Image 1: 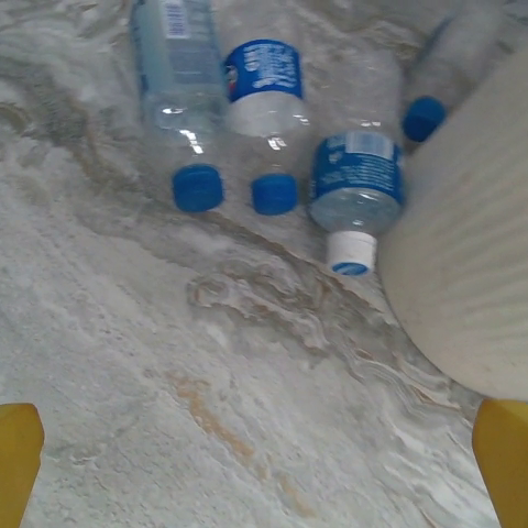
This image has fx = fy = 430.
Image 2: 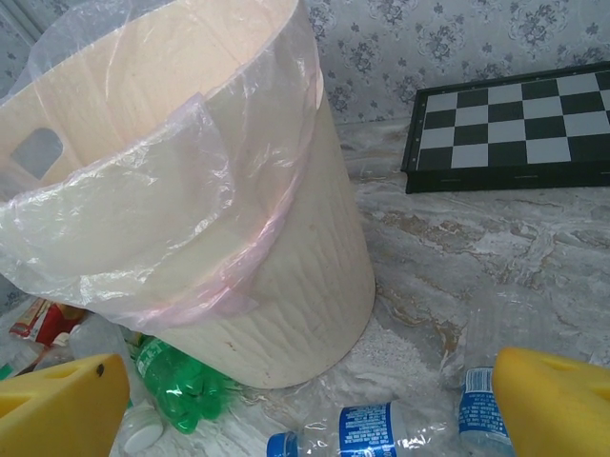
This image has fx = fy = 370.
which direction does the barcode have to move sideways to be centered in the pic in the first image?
Left
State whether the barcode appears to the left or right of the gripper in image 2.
Right
